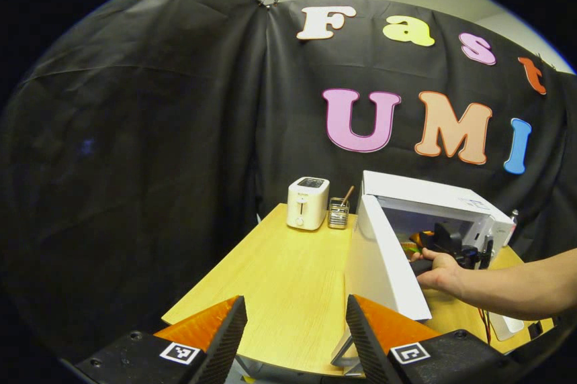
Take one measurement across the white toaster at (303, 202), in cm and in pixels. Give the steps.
Real span ≈ 12.9 cm
Edge pixels: (287, 201), (326, 205)
Apparent span = √((326 - 287)² + (205 - 201)²) = 39 px
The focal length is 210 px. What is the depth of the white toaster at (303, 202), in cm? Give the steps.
Depth = focal length · real span / apparent span = 210 · 12.9 / 39 = 69.5 cm
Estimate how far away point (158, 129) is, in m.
0.45
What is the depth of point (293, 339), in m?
0.32
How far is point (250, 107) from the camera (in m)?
0.80
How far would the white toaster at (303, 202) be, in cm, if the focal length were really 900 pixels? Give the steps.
Depth = focal length · real span / apparent span = 900 · 12.9 / 39 = 297.7 cm
